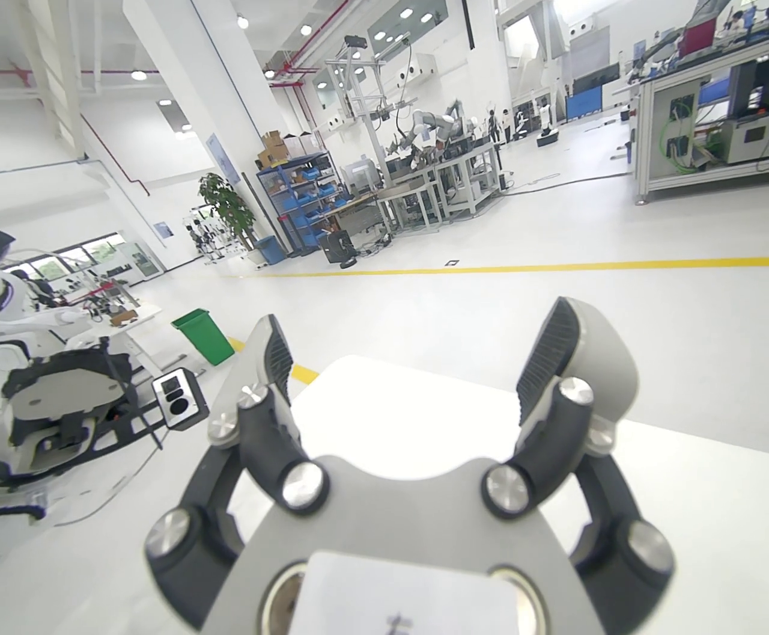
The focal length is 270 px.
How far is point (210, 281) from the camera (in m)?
5.264
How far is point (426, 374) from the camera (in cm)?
52.2
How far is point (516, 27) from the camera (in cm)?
538.4
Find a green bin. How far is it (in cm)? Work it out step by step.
Position in the image: (196, 325)
Edges: (187, 314), (221, 362)
Span in the image = sqrt((221 - 187)^2 + (362 - 314)^2) = 59 px
Actual span: about 49.5 cm
Depth = focal length * actual span / span in the image = 270 * 49.5 / 59 = 226.5 cm
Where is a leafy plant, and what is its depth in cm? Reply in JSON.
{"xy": [217, 192], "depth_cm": 471.7}
